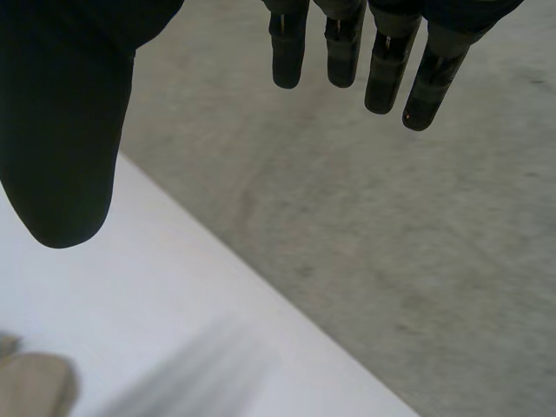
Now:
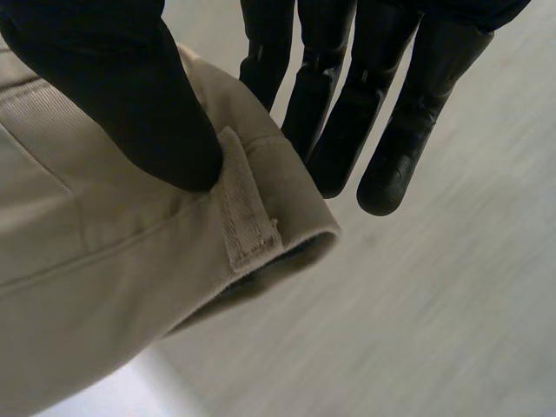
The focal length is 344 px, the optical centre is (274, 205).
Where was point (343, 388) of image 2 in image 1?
[387, 260]
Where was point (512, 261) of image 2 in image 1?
[530, 141]
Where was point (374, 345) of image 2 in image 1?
[411, 225]
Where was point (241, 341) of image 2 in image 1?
[303, 235]
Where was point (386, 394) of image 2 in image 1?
[422, 261]
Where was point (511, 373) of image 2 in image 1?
[525, 233]
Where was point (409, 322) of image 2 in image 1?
[439, 204]
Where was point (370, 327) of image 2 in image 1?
[406, 212]
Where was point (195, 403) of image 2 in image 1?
[275, 283]
